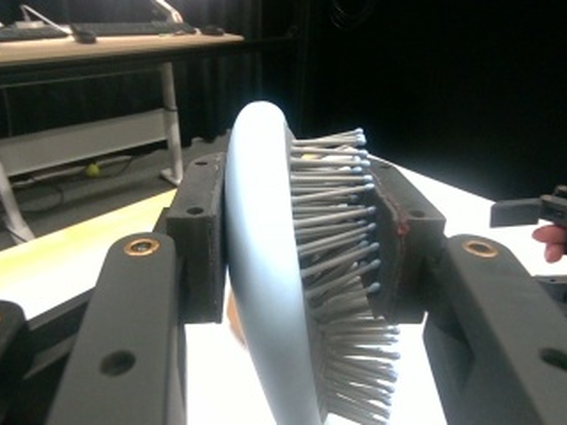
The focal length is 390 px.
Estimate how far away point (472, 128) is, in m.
1.201
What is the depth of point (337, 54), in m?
1.521
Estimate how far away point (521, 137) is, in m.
1.099
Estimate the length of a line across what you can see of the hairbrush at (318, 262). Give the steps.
Physical size ≈ 3.6 cm
Edges: (231, 276), (376, 254)
Apparent size = √((376 - 231)² + (276 - 254)²) = 147 px
